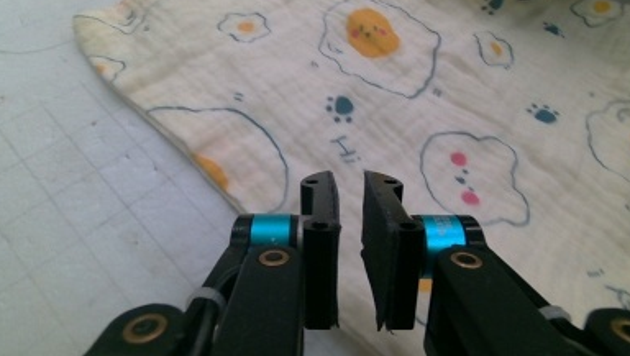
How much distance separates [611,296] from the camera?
0.153 m

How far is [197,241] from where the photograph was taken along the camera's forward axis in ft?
0.464

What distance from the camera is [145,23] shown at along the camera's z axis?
20.2 cm

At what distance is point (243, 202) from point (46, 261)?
0.076 metres

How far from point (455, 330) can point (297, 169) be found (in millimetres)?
114

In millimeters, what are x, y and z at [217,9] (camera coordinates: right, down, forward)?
(-59, -102, 216)

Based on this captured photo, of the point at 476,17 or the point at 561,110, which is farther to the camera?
the point at 476,17

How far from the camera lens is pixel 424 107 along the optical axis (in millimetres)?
196

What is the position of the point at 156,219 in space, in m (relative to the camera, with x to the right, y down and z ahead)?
(-0.065, 0.017, 0.144)

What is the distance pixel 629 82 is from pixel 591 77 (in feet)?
0.085

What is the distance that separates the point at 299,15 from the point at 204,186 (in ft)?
0.429

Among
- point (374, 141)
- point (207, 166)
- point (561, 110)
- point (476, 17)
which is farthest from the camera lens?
point (476, 17)

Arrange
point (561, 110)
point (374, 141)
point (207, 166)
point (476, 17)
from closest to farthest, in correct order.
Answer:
point (207, 166) → point (374, 141) → point (561, 110) → point (476, 17)

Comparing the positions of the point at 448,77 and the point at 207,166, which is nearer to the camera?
the point at 207,166

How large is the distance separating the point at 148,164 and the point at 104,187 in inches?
0.78

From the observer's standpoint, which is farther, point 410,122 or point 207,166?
point 410,122

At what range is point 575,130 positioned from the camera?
0.664ft

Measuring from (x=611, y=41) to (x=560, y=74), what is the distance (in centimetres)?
6.6

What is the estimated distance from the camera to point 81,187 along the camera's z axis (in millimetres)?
147

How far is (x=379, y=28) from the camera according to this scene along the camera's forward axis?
0.744 ft

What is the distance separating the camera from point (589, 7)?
27.2 centimetres

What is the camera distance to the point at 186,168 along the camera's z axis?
15.8 centimetres

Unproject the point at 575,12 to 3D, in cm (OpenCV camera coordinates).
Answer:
(19.3, -12.3, 26.6)
